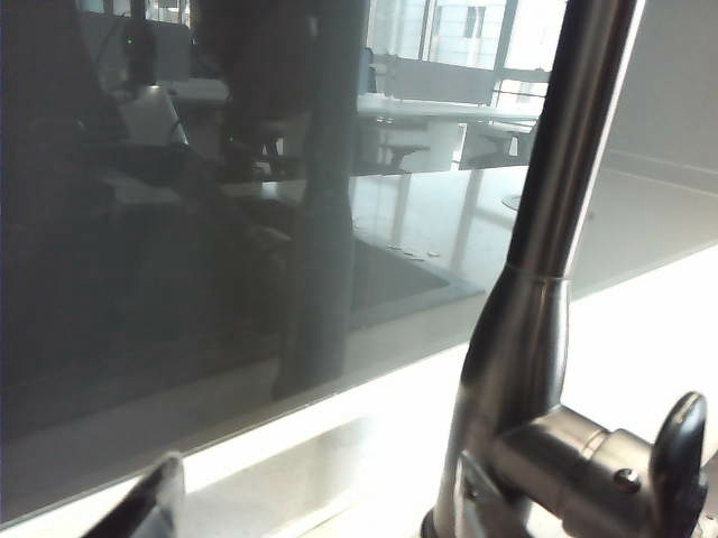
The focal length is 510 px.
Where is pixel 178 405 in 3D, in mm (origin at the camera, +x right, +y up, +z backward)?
(-73, -52, -197)

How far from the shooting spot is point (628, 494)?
0.162 m

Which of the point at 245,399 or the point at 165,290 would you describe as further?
the point at 245,399

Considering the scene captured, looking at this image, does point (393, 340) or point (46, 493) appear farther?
point (393, 340)

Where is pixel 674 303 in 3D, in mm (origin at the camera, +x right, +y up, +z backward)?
(320, -34, -535)

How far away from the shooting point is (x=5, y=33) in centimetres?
12.5

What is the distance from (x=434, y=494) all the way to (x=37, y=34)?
253 mm

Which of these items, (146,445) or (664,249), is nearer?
(146,445)

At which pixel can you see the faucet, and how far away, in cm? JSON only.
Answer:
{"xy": [551, 224], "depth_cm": 17.7}

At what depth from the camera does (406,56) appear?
0.210 m

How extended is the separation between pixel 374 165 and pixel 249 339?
0.296ft

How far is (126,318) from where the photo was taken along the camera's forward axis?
172 mm

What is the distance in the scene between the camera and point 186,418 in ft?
0.662

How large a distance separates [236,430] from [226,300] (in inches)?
2.49

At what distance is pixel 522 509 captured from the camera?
0.663 ft

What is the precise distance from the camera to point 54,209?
0.146 m

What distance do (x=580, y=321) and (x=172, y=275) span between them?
33.5 cm

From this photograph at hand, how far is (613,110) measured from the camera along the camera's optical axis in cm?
16.5
